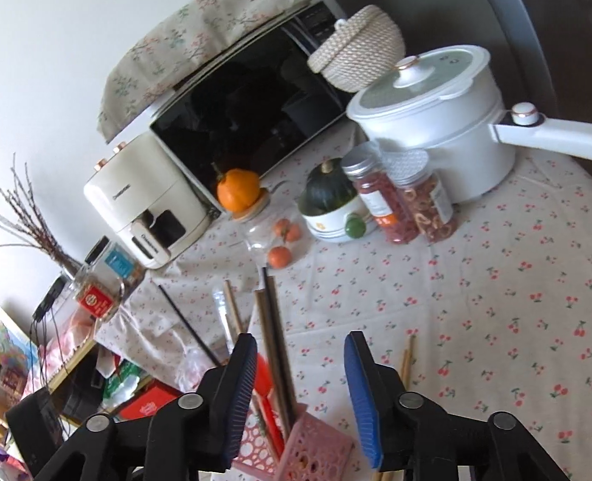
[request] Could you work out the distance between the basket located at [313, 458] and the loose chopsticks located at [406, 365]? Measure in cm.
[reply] Somewhere around 14.0 cm.
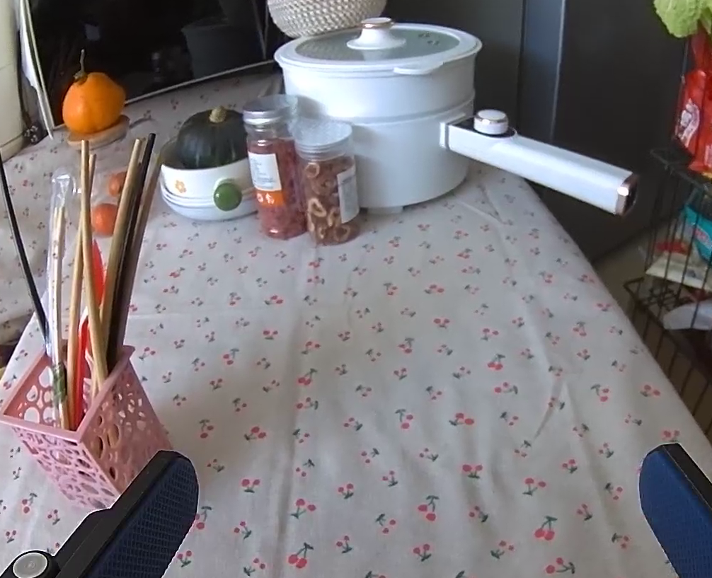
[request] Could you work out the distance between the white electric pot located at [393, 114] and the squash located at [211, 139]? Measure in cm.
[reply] Somewhere around 21.7 cm.
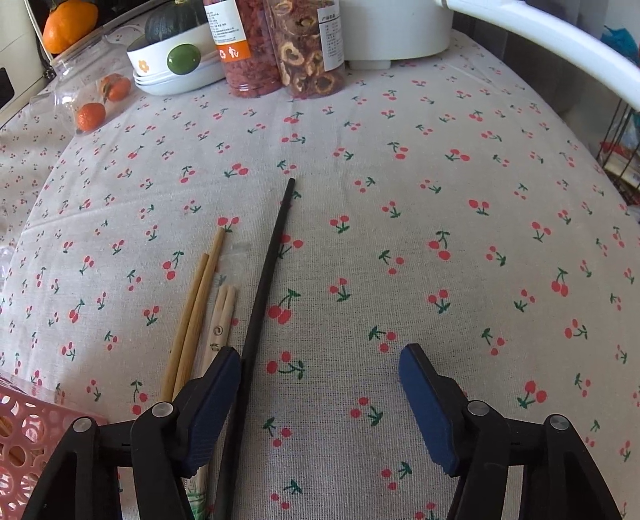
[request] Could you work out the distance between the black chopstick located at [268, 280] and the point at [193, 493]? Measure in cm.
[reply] Somewhere around 10.9 cm.
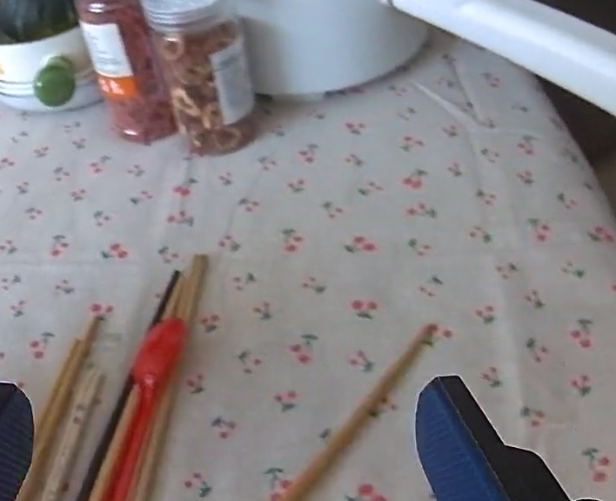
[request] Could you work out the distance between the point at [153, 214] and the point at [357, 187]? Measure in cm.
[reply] Somewhere around 13.1 cm.
